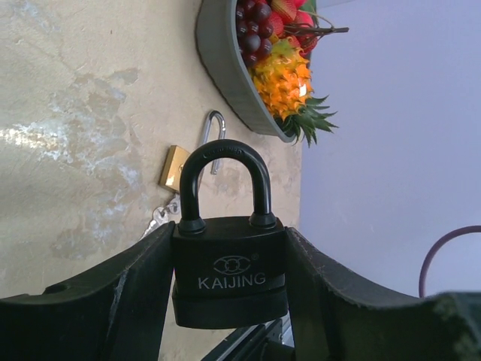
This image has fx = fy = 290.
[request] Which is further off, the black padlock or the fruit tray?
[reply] the fruit tray
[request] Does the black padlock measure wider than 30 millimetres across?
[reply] yes
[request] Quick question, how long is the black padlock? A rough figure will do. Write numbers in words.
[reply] eighty-seven millimetres
